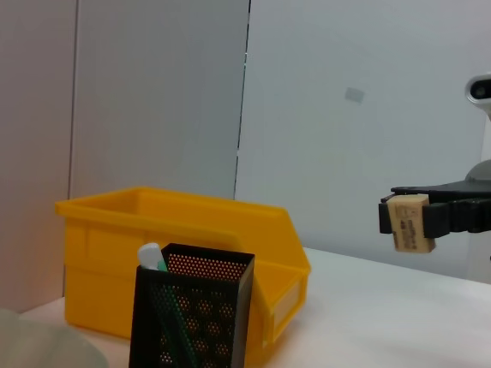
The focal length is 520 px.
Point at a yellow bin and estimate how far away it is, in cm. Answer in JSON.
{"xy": [111, 224], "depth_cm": 47.1}
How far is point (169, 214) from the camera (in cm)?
59.3
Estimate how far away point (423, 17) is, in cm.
82.4
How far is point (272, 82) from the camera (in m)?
0.913
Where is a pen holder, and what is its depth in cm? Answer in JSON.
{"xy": [191, 308], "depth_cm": 35.4}
